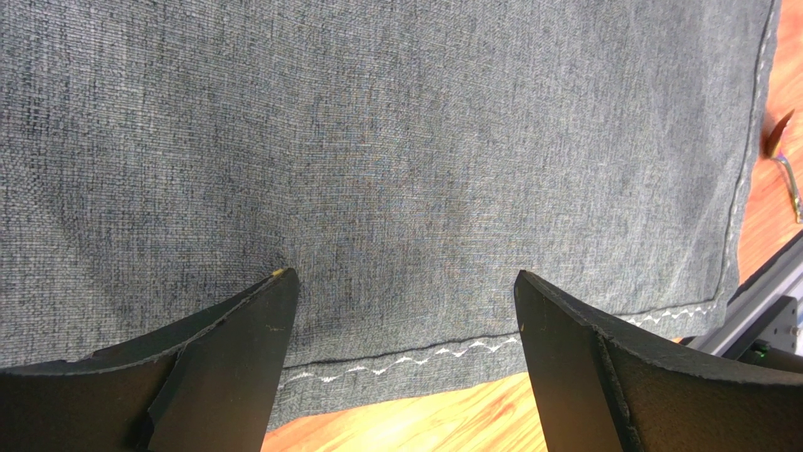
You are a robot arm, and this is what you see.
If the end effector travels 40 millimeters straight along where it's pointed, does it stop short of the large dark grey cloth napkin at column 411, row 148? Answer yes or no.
yes
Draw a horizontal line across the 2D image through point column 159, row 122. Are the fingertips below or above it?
below
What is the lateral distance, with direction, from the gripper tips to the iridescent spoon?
314 millimeters right
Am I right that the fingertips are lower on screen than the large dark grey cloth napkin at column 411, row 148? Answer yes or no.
yes
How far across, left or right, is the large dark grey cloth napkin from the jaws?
2 millimeters right
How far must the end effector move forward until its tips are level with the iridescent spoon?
around 203 millimeters
